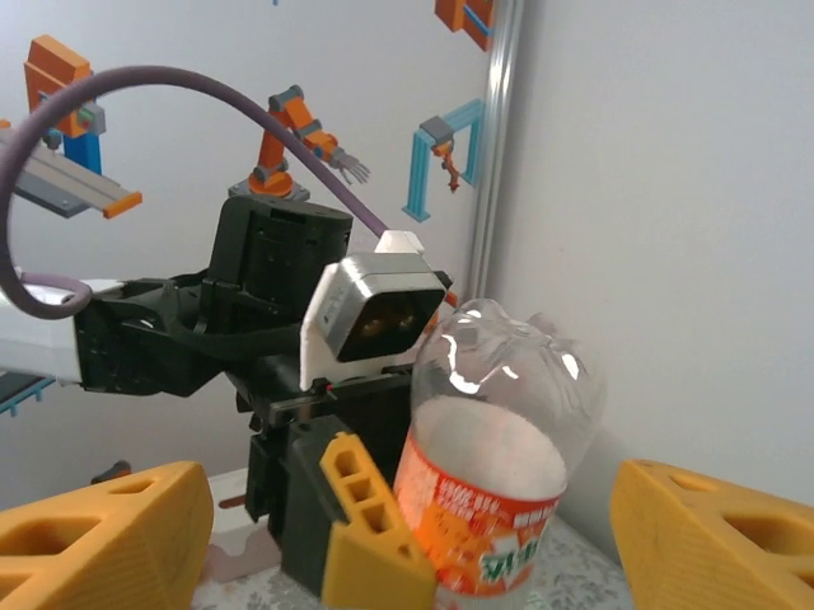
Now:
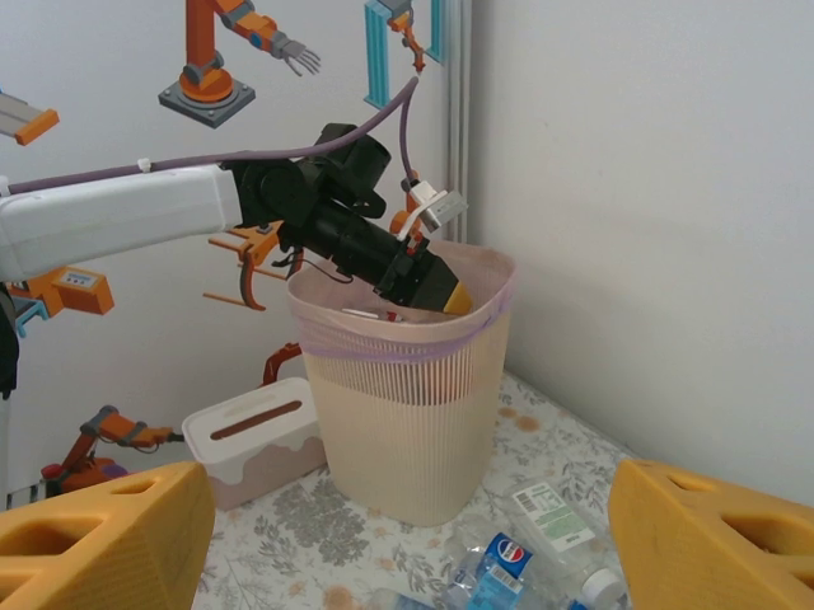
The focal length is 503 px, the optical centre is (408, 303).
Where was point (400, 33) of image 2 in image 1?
[440, 158]
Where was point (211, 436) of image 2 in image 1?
[219, 504]
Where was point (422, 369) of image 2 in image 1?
hidden
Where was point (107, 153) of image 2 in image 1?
[175, 231]
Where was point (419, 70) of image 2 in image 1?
[453, 189]
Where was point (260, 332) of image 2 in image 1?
hidden
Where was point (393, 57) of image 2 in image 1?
[432, 177]
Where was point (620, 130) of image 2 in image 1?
[627, 265]
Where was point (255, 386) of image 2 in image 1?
hidden
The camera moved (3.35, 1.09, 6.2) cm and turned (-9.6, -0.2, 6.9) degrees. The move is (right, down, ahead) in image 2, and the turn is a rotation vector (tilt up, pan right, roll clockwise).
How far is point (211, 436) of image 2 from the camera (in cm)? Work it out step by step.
Same point in image 1: (219, 504)
Lens distortion: small
With the camera's turn undone = (219, 504) rotated by (9.6, 0.2, -6.9) degrees = (250, 431)
Shift in x = 250 - 211 = 39 px
Pixels from centre = 250 - 408 = -158 px
Depth = (focal length * move right - pixels from centre * move ahead) / shift = (503 * 3.35 - (-158) * 6.2) / 39 = (1685.05 - (-979.6)) / 39 = 2664.65 / 39 = 68.3 cm
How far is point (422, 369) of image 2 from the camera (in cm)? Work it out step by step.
Same point in image 1: hidden, so can't triangulate
Estimated depth ≈ 50.6 cm
